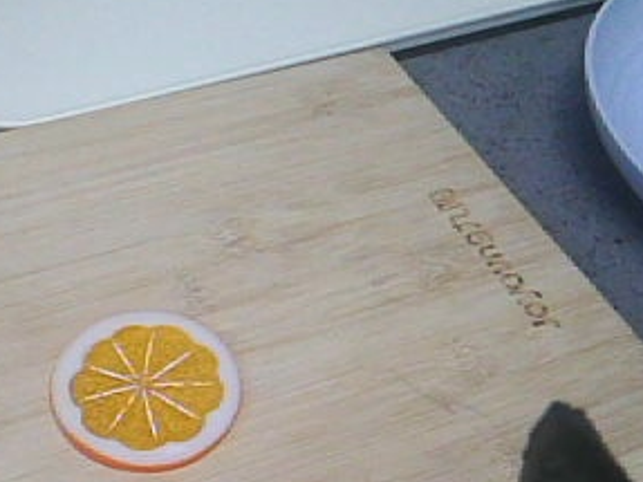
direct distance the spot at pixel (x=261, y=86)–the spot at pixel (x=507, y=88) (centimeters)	11.1
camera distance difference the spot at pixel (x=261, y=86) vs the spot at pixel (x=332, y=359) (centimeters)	9.2
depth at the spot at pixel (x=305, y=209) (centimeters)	39.4
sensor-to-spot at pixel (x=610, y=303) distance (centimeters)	40.0
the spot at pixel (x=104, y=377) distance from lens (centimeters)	32.5
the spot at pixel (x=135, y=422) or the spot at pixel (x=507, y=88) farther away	spot at pixel (x=507, y=88)
